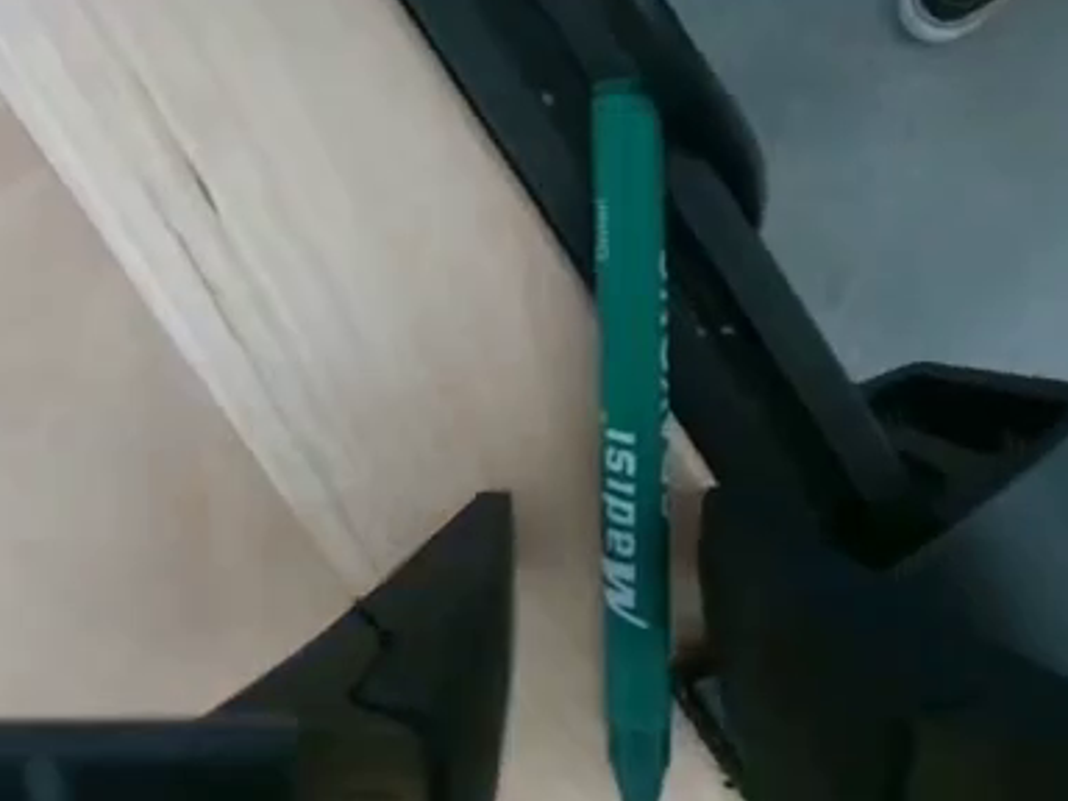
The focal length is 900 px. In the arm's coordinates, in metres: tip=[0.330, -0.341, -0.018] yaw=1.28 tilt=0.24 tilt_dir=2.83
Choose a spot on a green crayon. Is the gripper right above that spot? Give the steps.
Green crayon: at (624, 440)
Going straight down, the gripper lands at: (610, 538)
Error right in the image: about 0.000 m
Error up in the image: about 0.016 m
Image right, in the arm's axes = (cos(yaw), sin(yaw)) = (cos(1.28), sin(1.28)) = (0.287, 0.958)
Image up, in the arm's axes = (-sin(yaw), cos(yaw)) = (-0.958, 0.287)
Move = error right * image right + error up * image up = 0.000 * (0.287, 0.958) + 0.016 * (-0.958, 0.287) = (-0.015, 0.005) m
Goal = tip + move = (0.330, -0.341) + (-0.015, 0.005) = (0.315, -0.336) m
Length of the move = sqrt((-0.015)^2 + 0.005^2) = 0.016 m
Lined up (within 0.02 m)? 0.016 < 0.02, so yes
